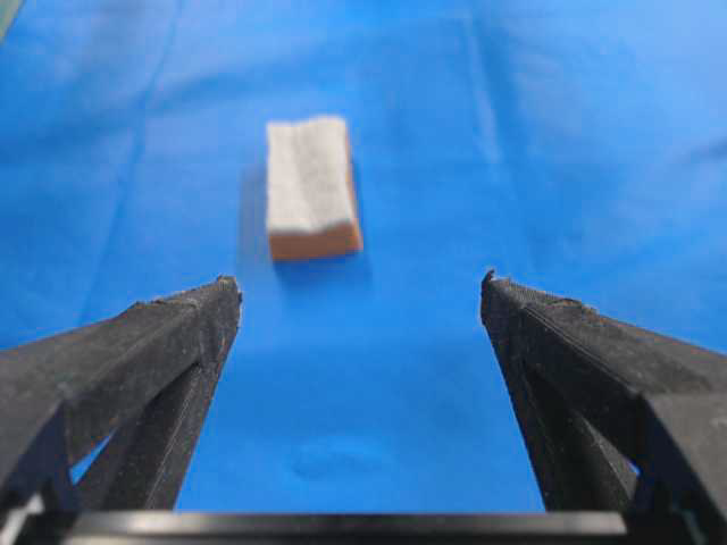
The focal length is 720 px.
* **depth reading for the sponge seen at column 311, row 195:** 45.8cm
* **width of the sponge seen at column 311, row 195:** 5.6cm
